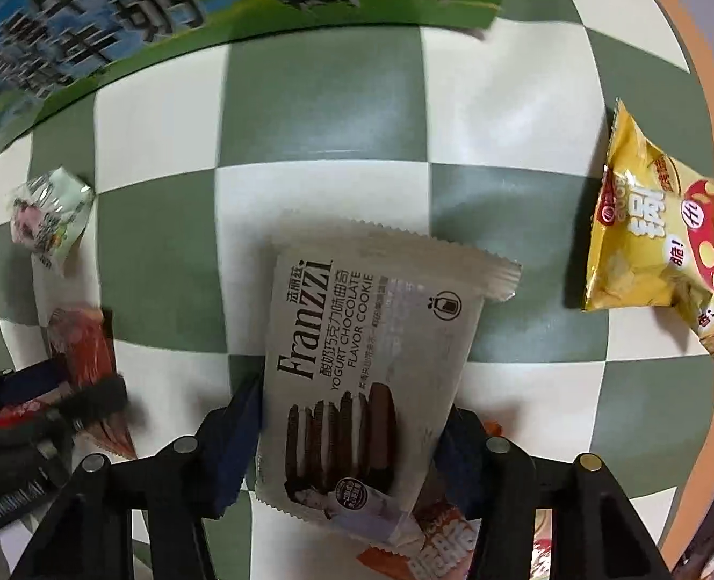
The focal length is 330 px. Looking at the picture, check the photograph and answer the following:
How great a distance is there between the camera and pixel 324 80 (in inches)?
4.11

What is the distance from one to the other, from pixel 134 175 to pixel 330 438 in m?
0.131

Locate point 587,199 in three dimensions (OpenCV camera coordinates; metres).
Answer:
(0.085, -0.034, 0.097)

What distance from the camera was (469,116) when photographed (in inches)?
3.95

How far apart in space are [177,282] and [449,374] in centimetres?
10.6

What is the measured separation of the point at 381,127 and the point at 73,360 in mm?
185

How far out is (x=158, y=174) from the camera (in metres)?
0.113

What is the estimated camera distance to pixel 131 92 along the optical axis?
108 millimetres

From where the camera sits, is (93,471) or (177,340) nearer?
(93,471)

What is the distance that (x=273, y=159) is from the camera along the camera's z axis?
110mm

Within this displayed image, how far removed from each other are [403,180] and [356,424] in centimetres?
7.9

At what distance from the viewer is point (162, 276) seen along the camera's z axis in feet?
0.389

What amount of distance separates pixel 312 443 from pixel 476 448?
4.7 cm

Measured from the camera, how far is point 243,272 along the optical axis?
116 mm

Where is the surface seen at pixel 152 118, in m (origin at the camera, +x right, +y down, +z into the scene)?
(-0.087, -0.074, 0.108)

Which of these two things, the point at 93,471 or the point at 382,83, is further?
the point at 382,83

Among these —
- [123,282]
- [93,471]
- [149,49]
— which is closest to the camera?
[93,471]

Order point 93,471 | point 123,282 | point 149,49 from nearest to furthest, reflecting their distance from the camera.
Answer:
1. point 93,471
2. point 149,49
3. point 123,282

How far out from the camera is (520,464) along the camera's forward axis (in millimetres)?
62

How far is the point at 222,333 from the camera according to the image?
0.119 meters

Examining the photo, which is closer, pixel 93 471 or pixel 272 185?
pixel 93 471

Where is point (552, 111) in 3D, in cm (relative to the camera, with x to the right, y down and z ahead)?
(7.1, -6.5, 9.2)

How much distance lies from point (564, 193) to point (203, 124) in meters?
0.138
